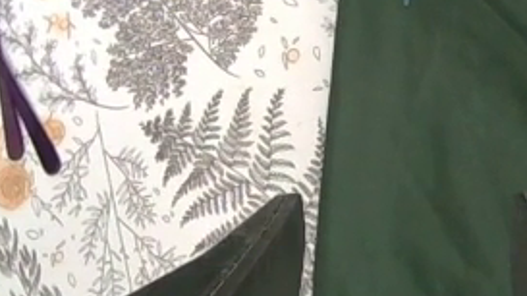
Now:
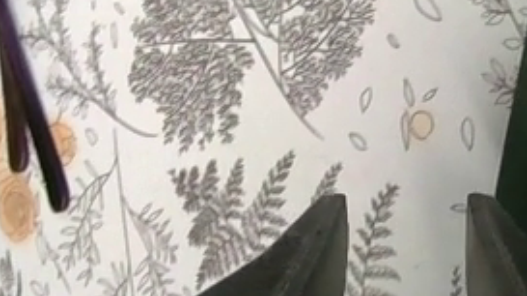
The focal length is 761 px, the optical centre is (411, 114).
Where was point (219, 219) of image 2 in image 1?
[176, 140]
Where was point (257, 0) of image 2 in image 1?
[193, 17]
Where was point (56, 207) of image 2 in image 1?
[50, 173]
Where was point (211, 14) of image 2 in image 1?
[163, 30]
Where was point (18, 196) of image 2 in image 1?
[14, 178]
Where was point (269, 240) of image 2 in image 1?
[210, 141]
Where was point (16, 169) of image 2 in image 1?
[13, 159]
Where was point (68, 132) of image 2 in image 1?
[58, 124]
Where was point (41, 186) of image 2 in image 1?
[36, 164]
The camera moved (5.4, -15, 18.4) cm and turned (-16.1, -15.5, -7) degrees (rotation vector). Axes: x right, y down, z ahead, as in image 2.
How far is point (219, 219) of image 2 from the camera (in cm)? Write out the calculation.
In image 1: (176, 140)
Lens distortion: small
Corrected for the turn = (176, 140) rotated by (16.1, 15.5, 7) degrees = (397, -91)
Disparity in y = -91 − 219 = -310 px
Pixels from centre = -91 − 114 = -205 px
Depth = (focal length × move down − pixels from centre × move ahead) ÷ disparity = (761 × (-15) − (-205) × 18.4) ÷ (-310) = (-11415 − (-3772)) ÷ (-310) = -7643 ÷ (-310) = 24.7 cm
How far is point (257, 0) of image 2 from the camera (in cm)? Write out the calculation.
In image 1: (193, 17)
Lens distortion: small
Corrected for the turn = (193, 17) rotated by (16.1, 15.5, 7) degrees = (424, -222)
Disparity in y = -222 − 0 = -222 px
Pixels from centre = -222 − 114 = -336 px
Depth = (focal length × move down − pixels from centre × move ahead) ÷ disparity = (761 × (-15) − (-336) × 18.4) ÷ (-222) = (-11415 − (-6182.4)) ÷ (-222) = -5232.6 ÷ (-222) = 23.6 cm
